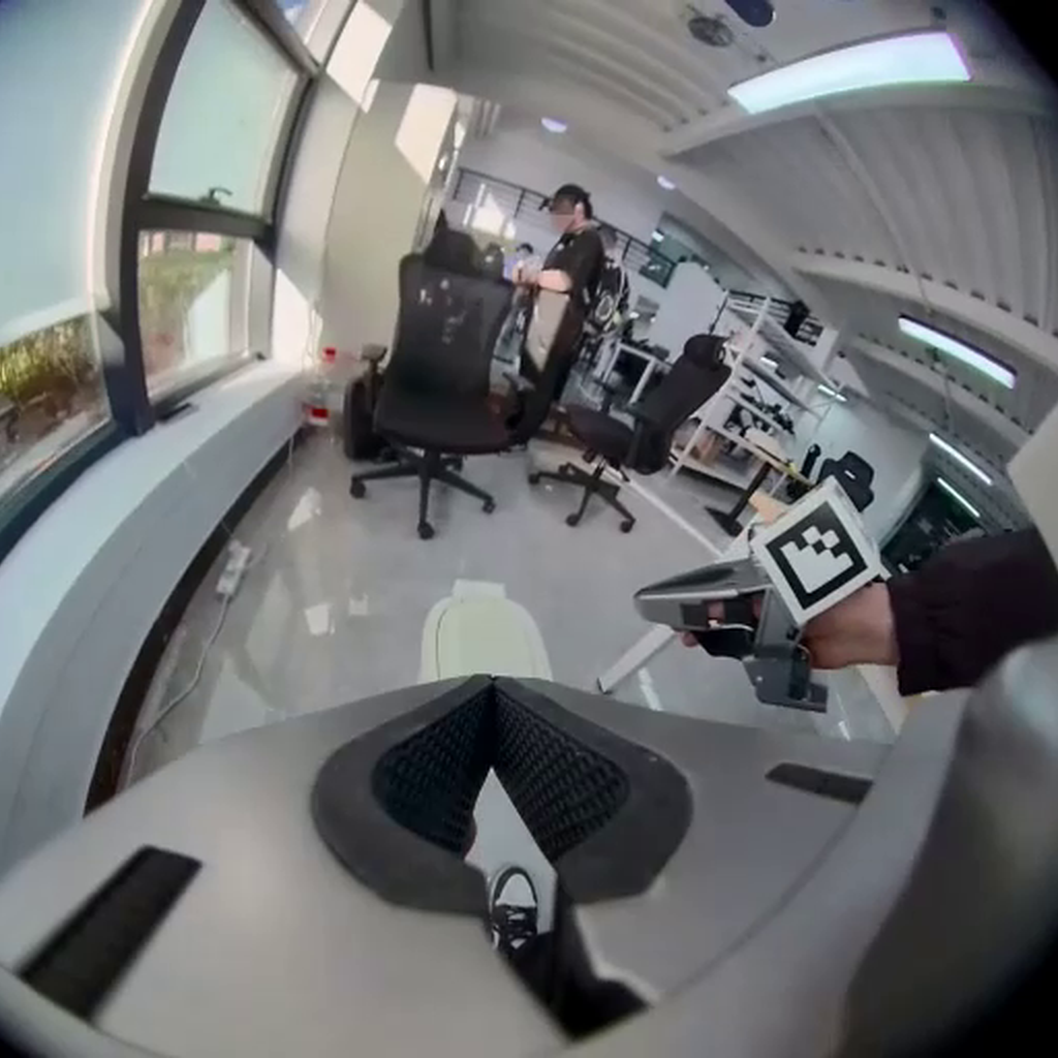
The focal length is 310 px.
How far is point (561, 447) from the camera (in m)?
2.487
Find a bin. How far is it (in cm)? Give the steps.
Position in the image: (480, 633)
Edges: (421, 630), (537, 628)
Size in pixels = √((537 - 421)² + (630 - 628)²) = 116 px
Actual size ≈ 21.5 cm
Distance from the camera = focal length × actual size / size in pixels = 310 × 21.5 / 116 = 57.5 cm
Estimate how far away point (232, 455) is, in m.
0.885
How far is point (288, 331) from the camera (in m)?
1.274
